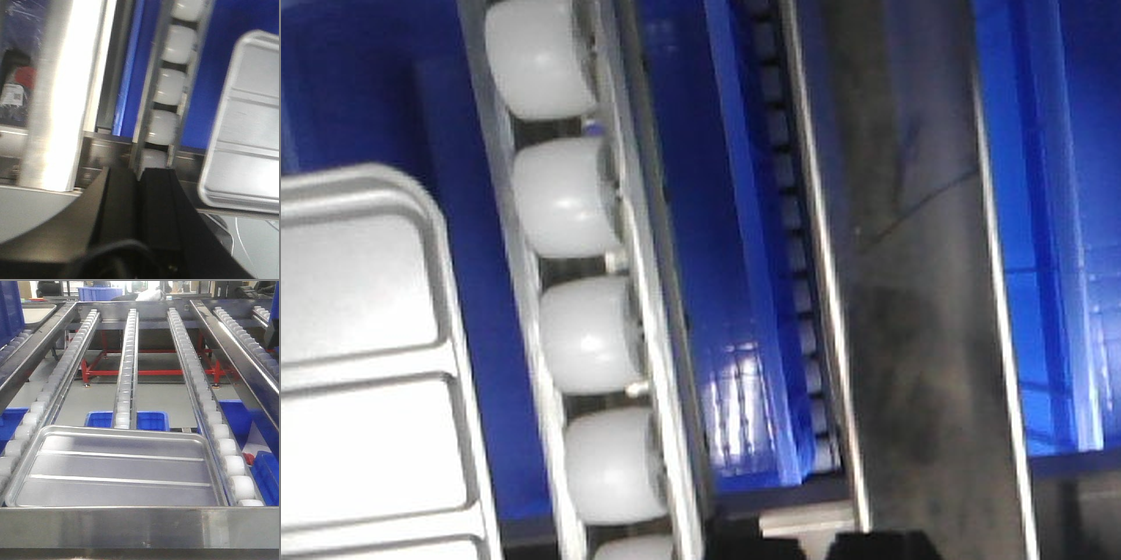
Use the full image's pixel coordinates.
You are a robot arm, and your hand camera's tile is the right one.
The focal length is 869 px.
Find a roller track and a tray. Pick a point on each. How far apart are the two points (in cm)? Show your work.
Roller track: at (587, 332), depth ≈ 22.0 cm
Tray: at (348, 456), depth ≈ 22.9 cm
Gap across the image ≈ 7.1 cm
Depth gap = 22.9 - 22.0 = 0.9 cm
Distance = √(gap across the image² + depth gap²) = √(7.1² + 0.9²) = 7.2 cm
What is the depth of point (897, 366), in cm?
19.8
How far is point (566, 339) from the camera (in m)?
0.22
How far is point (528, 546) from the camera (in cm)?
24.5
